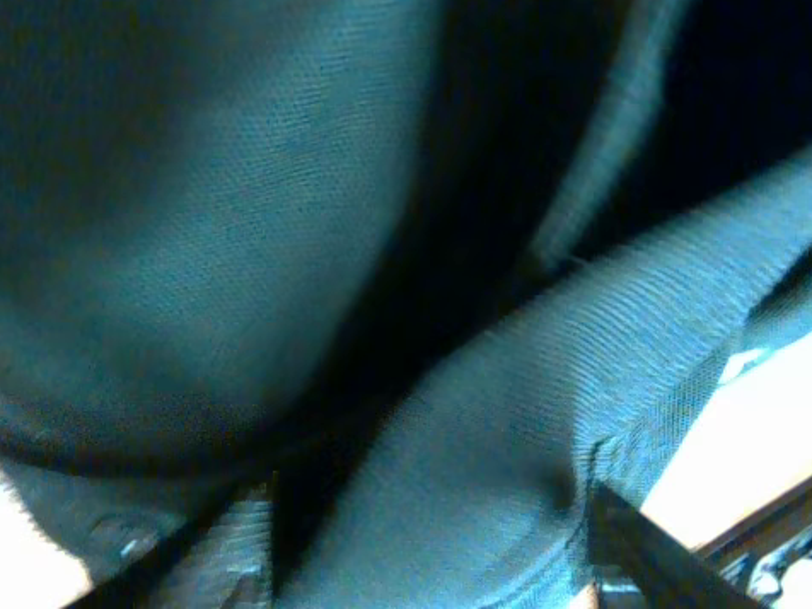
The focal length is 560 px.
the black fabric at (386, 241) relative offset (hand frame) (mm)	10 to the left, 26 up, 58 forward
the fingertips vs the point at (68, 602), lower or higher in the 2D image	higher
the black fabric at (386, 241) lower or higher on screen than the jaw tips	higher
